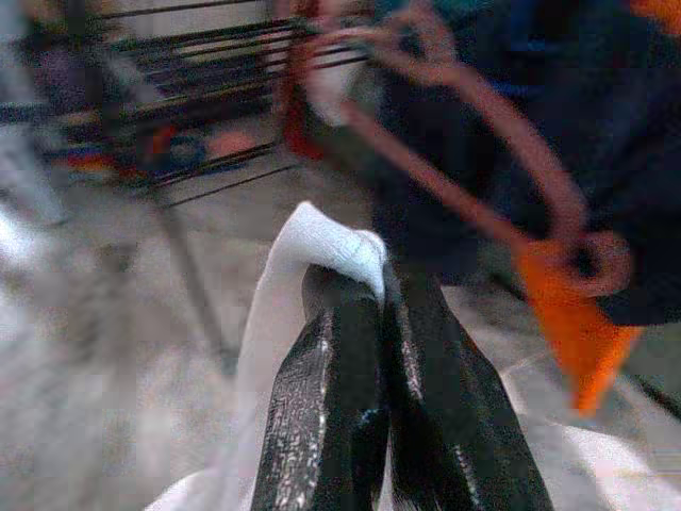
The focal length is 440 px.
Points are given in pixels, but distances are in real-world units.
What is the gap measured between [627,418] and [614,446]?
73 millimetres

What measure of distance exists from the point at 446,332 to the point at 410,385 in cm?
1.2

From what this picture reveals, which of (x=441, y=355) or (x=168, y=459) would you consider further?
(x=168, y=459)

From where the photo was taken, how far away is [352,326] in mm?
67

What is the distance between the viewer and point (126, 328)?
0.96 meters

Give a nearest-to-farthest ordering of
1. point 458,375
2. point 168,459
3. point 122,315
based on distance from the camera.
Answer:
point 458,375 → point 168,459 → point 122,315

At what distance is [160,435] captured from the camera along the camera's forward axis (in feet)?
2.61

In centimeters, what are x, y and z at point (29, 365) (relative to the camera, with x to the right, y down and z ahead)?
(-64.8, 23.1, 89.5)

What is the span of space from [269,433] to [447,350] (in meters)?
0.03

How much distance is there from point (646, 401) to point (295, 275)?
1061mm

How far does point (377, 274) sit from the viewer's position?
0.08m

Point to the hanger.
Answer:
[524,136]

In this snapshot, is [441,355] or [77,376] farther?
[77,376]

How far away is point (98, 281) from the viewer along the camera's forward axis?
106.1cm

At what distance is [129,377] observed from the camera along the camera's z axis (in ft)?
2.88

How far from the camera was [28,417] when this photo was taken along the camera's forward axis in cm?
82.4

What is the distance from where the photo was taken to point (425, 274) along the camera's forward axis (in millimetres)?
80

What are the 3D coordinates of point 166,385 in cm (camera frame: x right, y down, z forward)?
(-35.0, 26.3, 86.4)
